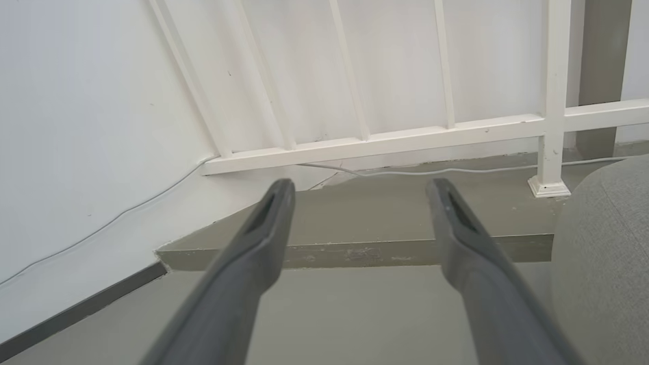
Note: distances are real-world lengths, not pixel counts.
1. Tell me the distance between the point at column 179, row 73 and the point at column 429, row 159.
The distance is about 691 mm.
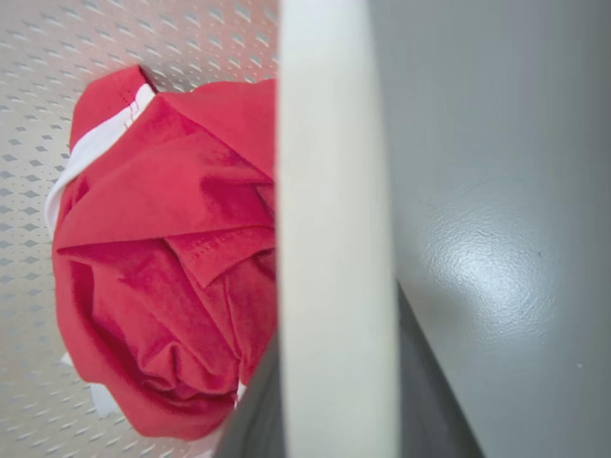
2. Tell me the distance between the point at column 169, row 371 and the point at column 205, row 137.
The distance is about 91 mm.
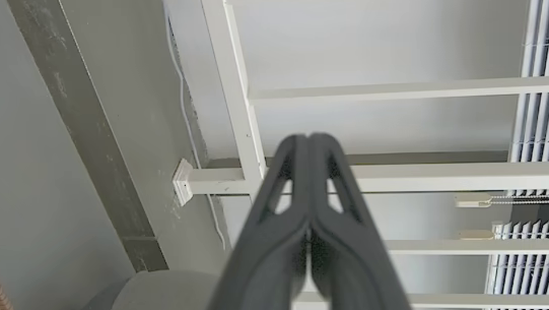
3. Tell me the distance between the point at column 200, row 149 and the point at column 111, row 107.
The distance is about 375 mm.
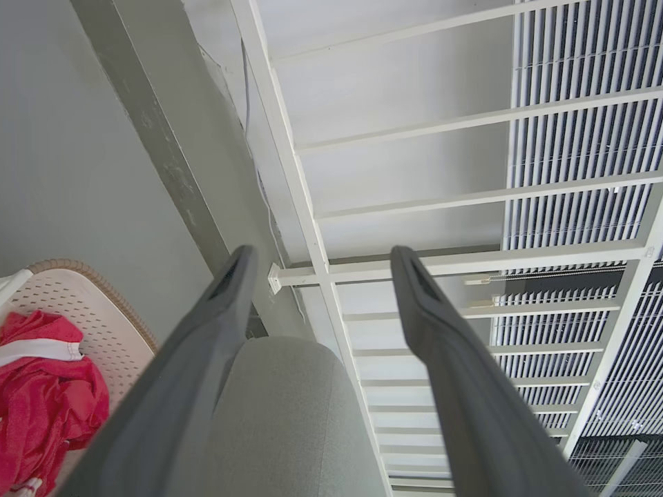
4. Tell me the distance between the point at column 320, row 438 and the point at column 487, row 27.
The distance is about 917 mm.
